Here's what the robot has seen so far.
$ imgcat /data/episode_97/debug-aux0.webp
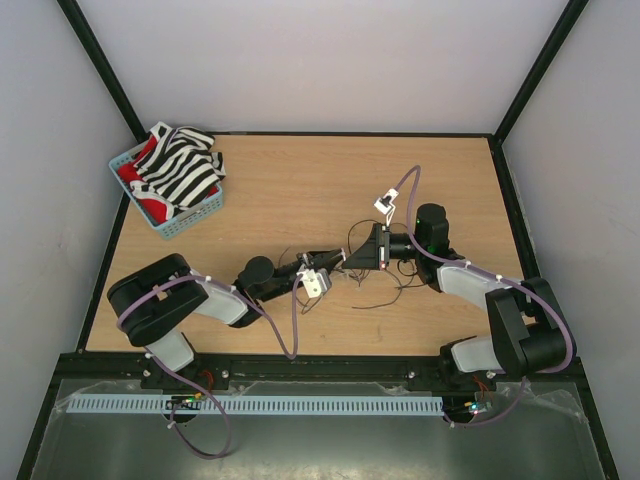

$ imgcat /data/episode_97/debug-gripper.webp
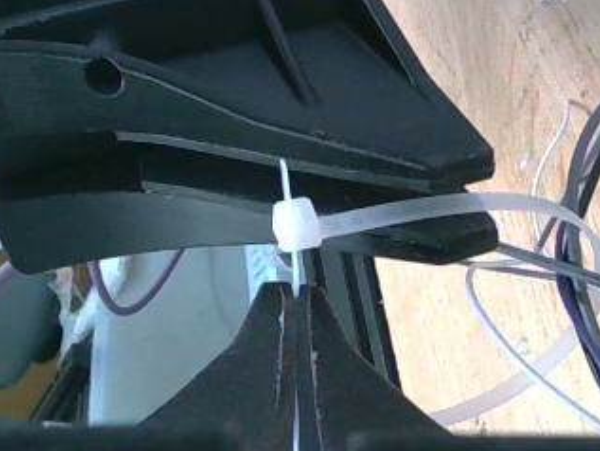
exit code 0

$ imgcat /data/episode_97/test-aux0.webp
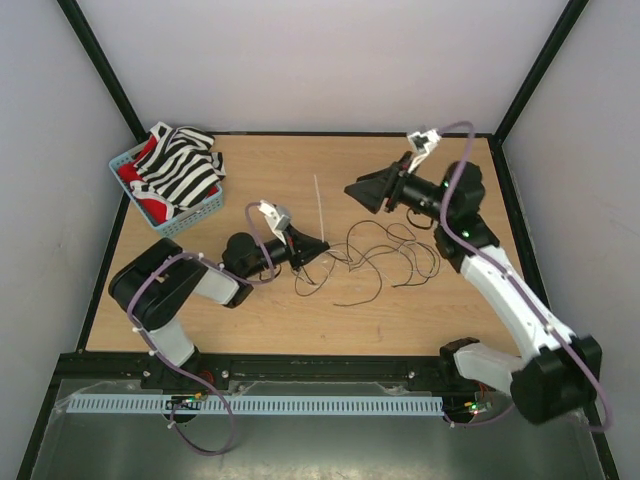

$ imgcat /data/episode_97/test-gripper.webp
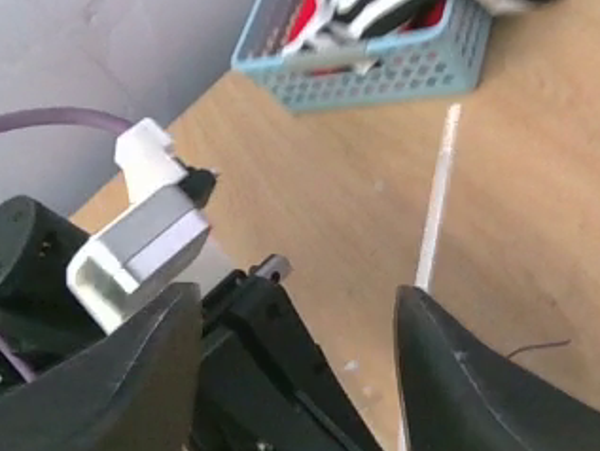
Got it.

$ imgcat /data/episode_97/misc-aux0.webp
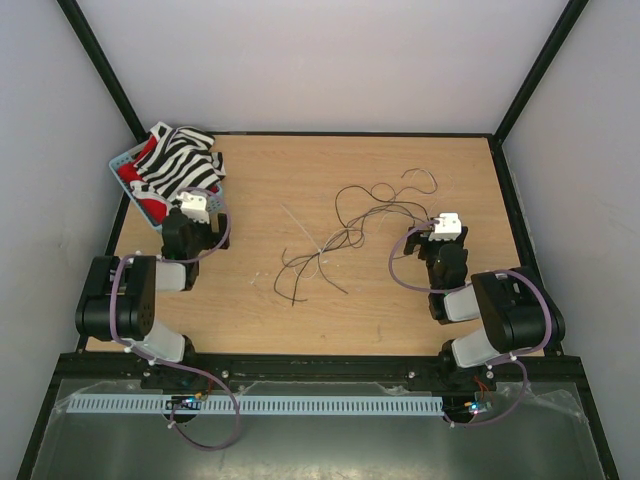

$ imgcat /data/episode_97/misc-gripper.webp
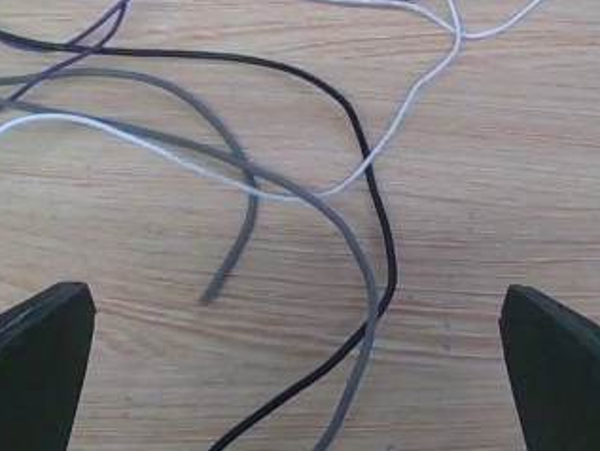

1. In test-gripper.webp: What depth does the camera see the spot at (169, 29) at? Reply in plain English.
By my estimate, the spot at (169, 29) is 33 in from the camera.
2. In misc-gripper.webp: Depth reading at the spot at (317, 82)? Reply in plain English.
The range from the camera to the spot at (317, 82) is 11 in.
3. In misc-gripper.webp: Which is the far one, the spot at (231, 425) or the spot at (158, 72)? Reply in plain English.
Between the spot at (231, 425) and the spot at (158, 72), the one lying at greater depth is the spot at (158, 72).
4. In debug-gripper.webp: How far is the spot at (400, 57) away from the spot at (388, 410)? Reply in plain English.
As the crow flies, the spot at (400, 57) to the spot at (388, 410) is 3 in.
